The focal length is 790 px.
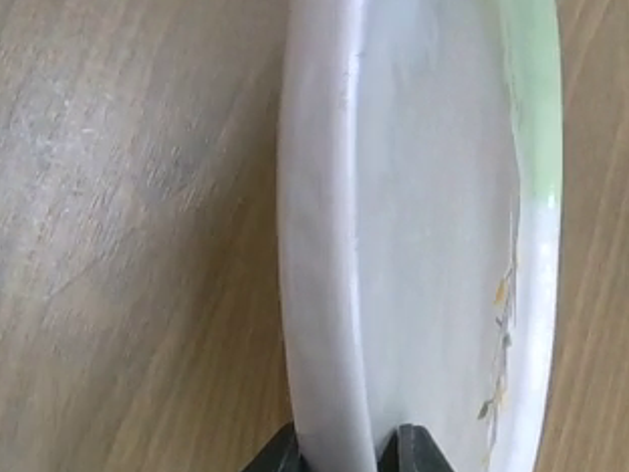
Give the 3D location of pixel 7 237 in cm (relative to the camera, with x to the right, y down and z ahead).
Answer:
(-9.1, 0.1, 24.4)

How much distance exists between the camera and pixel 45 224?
0.248m

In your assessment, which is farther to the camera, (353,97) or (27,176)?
(27,176)

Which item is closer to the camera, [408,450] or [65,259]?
[408,450]

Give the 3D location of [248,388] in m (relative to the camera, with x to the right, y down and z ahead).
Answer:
(-0.021, 0.050, 0.256)

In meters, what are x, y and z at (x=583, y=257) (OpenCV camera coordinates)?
(0.107, 0.008, 0.306)

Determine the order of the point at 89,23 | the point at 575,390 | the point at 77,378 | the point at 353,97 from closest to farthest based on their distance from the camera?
the point at 353,97 < the point at 77,378 < the point at 89,23 < the point at 575,390

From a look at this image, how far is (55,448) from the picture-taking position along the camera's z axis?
235mm

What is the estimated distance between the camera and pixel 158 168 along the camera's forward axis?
262mm

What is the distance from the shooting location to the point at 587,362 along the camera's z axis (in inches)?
11.69

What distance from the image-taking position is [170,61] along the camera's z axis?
0.889ft

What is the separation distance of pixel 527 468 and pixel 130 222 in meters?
0.150

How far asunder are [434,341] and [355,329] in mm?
62

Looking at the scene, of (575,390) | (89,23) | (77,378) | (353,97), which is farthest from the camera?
(575,390)

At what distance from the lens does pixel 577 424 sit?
29.0 cm

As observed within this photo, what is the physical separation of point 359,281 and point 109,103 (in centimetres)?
17.3

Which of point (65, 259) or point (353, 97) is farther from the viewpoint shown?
point (65, 259)

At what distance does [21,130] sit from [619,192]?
223 millimetres

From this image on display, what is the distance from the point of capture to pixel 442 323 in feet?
0.575

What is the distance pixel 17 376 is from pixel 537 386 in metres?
0.164

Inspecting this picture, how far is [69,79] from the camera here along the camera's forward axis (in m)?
0.260

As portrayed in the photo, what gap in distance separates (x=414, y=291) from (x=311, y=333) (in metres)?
0.050

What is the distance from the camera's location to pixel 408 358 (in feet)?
0.497
